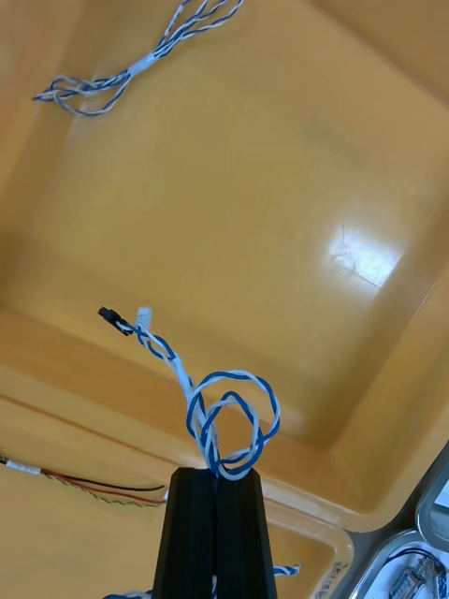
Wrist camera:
- Tell me which of point x=112, y=508 and point x=413, y=437 is more distant from the lens.
- Point x=112, y=508 is further.
- Which sits in front relative to the camera, point x=394, y=522 or point x=366, y=511?
- point x=366, y=511
- How far are point x=112, y=508 and point x=108, y=45 from each other (centimetres)? Round it.
- Around 33 centimeters, point to point.
- Compute the norm of the vector from point x=413, y=437 to point x=366, y=511. In centimetres, please. Round it.
- 6 centimeters
- How far into the scene is point x=230, y=133, counting from the camera (centimetres)? Round it.
- Close to 24 centimeters.
- Tell me the distance between the camera and point x=277, y=313. In centimetres, please. Round it.
- 27 centimeters or so.
- What's the range from the camera to point x=108, y=45 (centimetres)? Round it.
- It's roughly 22 centimeters from the lens.
